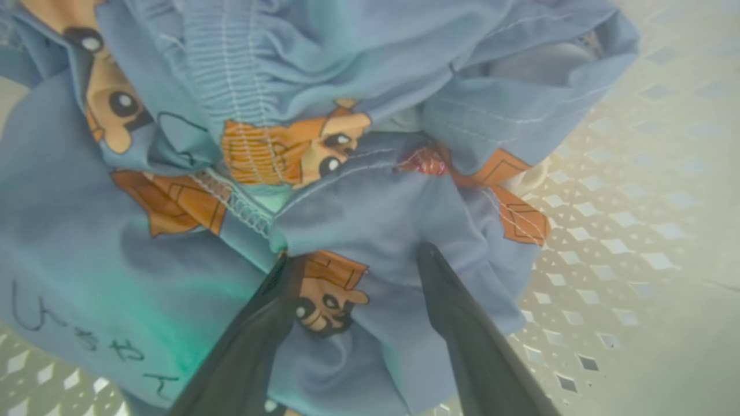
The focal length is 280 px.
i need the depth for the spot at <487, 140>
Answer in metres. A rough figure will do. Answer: 0.08 metres
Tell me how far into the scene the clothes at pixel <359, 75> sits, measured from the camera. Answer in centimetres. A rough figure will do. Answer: 6 centimetres
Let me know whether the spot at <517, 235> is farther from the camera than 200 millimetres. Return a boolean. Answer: false
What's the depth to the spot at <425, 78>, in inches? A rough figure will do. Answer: 3 inches
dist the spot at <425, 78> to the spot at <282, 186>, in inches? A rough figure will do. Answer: 2 inches
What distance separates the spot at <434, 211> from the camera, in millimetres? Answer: 90 millimetres
